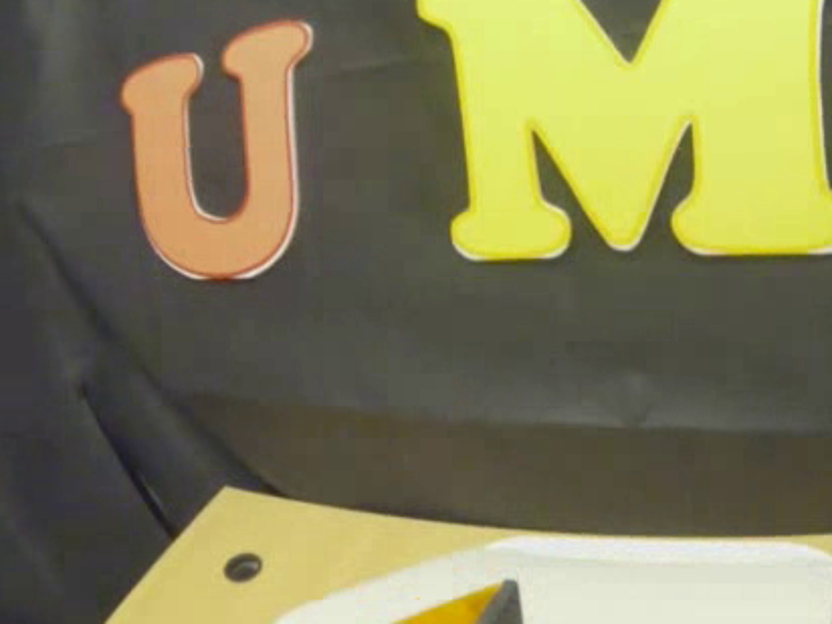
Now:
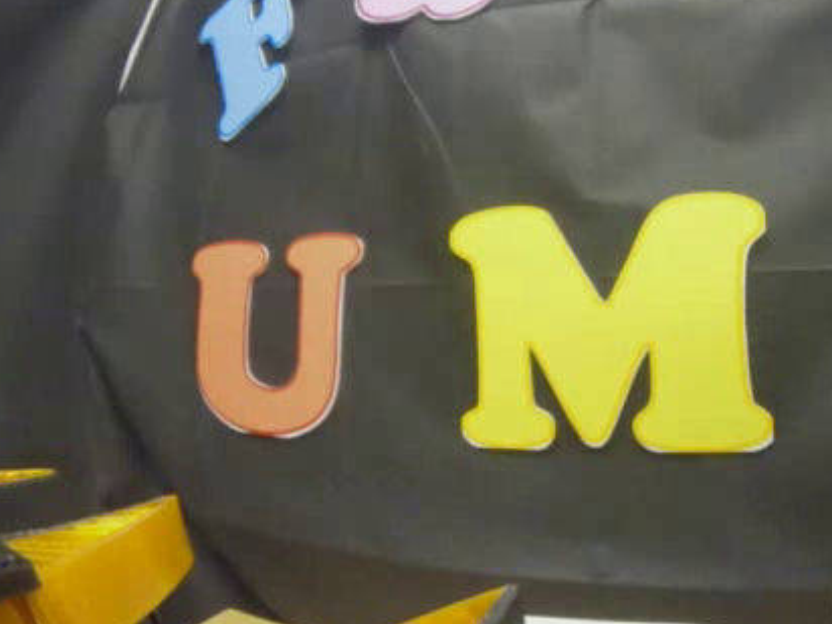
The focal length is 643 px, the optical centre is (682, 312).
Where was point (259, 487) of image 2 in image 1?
[224, 344]
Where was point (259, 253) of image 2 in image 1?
[192, 65]
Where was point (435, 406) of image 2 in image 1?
[416, 216]
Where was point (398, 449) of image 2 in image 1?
[379, 276]
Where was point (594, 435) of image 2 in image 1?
[622, 234]
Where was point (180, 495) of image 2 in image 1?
[149, 370]
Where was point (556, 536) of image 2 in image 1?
[580, 368]
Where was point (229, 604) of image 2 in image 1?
[222, 481]
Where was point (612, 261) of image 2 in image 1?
[638, 12]
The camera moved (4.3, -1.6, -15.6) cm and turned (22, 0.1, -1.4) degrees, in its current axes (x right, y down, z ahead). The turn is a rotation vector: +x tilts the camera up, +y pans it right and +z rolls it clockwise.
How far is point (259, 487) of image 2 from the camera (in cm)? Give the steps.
Match in image 1: (224, 344)
Lens distortion: too large to triangulate
Depth ≈ 70.6 cm
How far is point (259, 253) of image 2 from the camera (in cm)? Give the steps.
Match in image 1: (192, 65)
Lens distortion: too large to triangulate
Depth ≈ 73.5 cm
